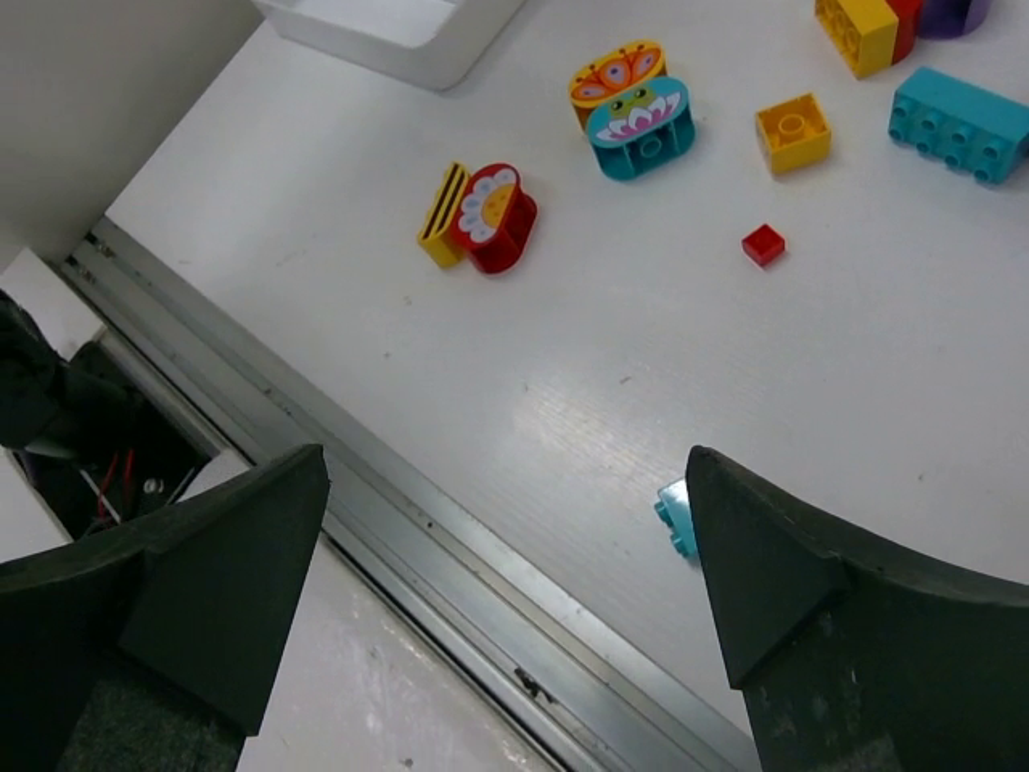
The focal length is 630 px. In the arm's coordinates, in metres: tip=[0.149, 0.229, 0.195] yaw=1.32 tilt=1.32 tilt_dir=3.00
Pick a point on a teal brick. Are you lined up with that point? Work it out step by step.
Teal brick: pixel (955, 121)
Where the gripper would land, going straight down: (664, 567)
Gap right in the image ≈ 0.165 m
Gap up in the image ≈ 0.196 m
Image right, in the arm's axes = (cos(yaw), sin(yaw)) = (cos(1.32), sin(1.32)) = (0.248, 0.969)
Image up, in the arm's axes = (-sin(yaw), cos(yaw)) = (-0.969, 0.248)
Move = gap right · image right + gap up · image up = 0.165 · (0.248, 0.969) + 0.196 · (-0.969, 0.248) = (-0.149, 0.208) m
Goal = tip + move = (0.149, 0.229) + (-0.149, 0.208) = (0.000, 0.437) m
Length of the move = √((-0.149)² + 0.208²) = 0.256 m
Lined up (within 0.02 m)? 0.256 ≥ 0.02, so no
